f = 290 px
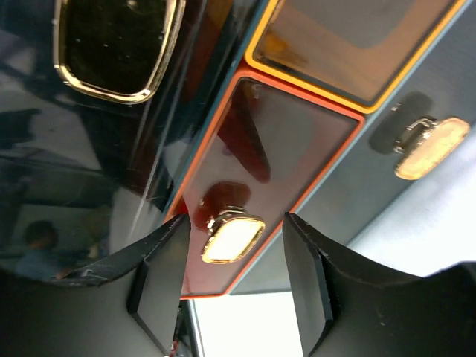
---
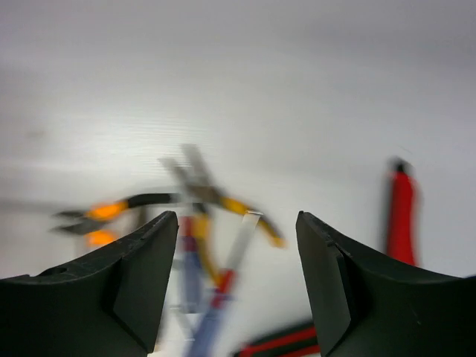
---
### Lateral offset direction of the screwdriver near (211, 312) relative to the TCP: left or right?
Left.

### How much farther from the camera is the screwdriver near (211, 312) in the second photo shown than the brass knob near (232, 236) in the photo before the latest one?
162 millimetres.

